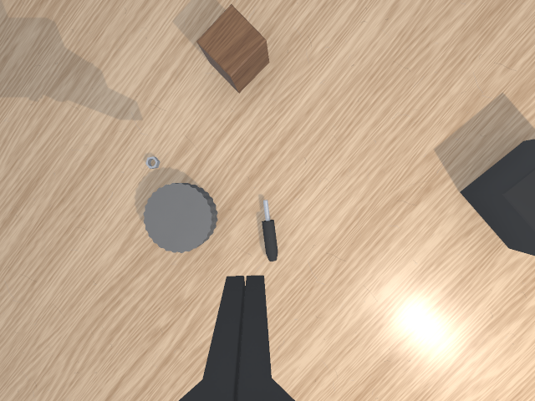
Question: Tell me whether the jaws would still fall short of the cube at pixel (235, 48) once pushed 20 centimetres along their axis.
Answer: no

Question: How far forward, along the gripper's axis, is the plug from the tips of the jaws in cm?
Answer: 10.0 centimetres

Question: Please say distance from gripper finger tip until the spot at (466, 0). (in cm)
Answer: 27.5 centimetres

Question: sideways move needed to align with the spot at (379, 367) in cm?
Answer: right by 10.8 centimetres

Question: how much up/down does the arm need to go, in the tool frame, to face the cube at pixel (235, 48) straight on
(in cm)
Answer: up by 8.7 centimetres

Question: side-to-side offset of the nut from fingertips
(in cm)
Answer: left by 9.3 centimetres

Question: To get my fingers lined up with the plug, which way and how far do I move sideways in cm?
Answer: right by 1.2 centimetres

